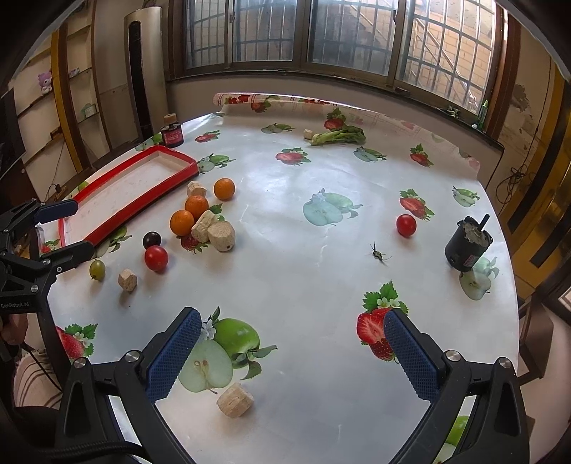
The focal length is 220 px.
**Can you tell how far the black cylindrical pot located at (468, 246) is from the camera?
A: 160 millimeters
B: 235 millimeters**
B

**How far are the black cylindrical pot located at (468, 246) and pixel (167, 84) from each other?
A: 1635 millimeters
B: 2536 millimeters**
B

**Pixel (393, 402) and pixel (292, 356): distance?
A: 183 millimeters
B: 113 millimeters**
B

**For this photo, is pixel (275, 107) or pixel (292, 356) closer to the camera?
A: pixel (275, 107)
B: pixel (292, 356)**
B

